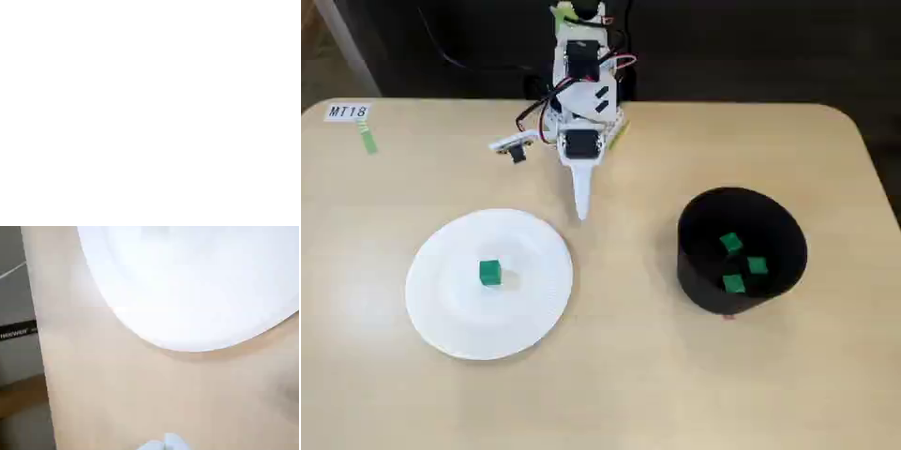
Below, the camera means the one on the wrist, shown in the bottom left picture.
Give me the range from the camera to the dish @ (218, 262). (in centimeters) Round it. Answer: Approximately 11 centimeters.
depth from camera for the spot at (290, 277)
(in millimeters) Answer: Approximately 96 millimeters.
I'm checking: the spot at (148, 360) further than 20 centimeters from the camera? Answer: No.
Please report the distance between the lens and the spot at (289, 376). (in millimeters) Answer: Approximately 113 millimeters.
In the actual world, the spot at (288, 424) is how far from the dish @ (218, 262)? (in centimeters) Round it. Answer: Approximately 8 centimeters.
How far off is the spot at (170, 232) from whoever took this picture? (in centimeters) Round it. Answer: Approximately 12 centimeters.
